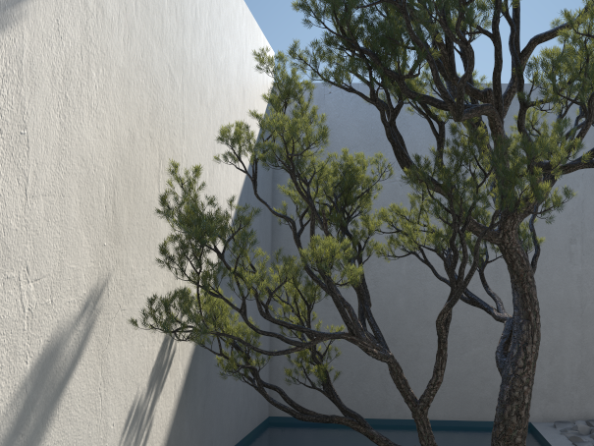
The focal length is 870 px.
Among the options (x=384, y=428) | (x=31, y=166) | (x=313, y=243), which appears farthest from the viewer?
(x=384, y=428)

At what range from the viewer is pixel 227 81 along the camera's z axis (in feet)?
18.3

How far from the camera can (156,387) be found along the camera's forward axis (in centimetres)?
404

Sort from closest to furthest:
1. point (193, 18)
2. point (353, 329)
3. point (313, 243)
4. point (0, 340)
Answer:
point (0, 340), point (313, 243), point (353, 329), point (193, 18)

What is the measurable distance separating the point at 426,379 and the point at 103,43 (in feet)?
14.5

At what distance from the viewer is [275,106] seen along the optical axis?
14.0ft

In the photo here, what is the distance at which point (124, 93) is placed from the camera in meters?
3.65

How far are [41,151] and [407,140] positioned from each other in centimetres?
463

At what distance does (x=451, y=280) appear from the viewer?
12.3 feet

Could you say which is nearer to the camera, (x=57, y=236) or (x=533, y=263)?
(x=57, y=236)

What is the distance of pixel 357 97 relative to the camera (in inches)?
285

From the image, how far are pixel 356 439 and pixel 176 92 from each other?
10.1 ft

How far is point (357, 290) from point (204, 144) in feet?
4.13

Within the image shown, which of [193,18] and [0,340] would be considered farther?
[193,18]

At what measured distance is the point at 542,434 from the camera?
20.3ft

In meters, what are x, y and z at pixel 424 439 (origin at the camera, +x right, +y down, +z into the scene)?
(0.60, 1.03, 4.03)

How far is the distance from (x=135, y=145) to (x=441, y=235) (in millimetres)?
1352

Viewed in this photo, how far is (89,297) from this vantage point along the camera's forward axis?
325 cm

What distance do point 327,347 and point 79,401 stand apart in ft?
5.48

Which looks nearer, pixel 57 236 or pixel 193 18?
pixel 57 236

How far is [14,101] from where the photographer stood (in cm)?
268

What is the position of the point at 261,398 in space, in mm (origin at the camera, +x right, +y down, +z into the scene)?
(-278, 1373, 6767)

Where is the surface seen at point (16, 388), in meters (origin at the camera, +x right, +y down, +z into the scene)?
(-0.84, 0.50, 2.65)
